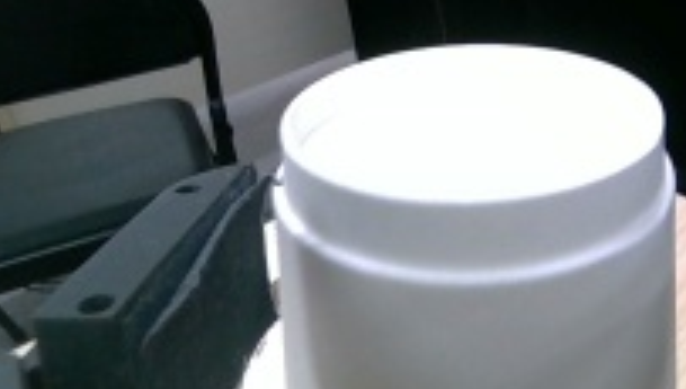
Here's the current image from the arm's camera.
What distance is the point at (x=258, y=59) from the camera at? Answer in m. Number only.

1.725

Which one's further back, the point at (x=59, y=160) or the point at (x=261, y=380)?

point at (x=59, y=160)

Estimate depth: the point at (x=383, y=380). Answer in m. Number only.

0.106

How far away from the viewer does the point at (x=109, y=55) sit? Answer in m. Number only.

0.931

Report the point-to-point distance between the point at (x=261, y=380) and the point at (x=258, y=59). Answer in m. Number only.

1.373

